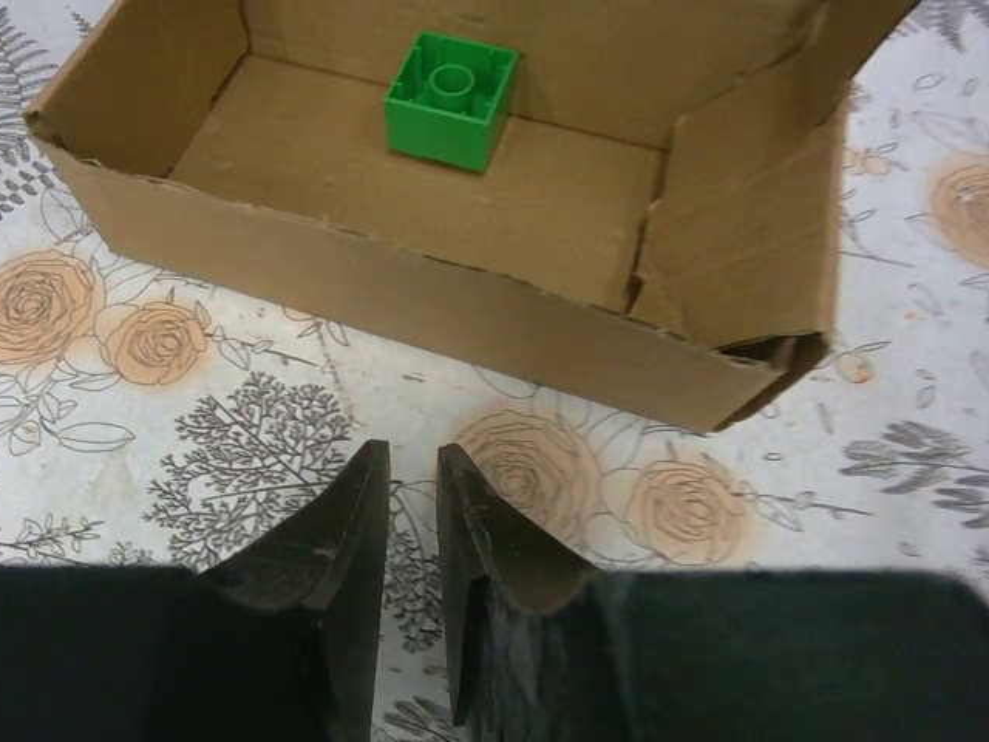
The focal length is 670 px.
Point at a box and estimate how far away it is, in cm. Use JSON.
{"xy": [612, 269], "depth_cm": 19.3}
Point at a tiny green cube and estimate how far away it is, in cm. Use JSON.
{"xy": [448, 99], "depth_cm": 19.5}
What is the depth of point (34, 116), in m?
0.156
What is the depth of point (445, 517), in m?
0.142
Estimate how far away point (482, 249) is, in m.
0.197
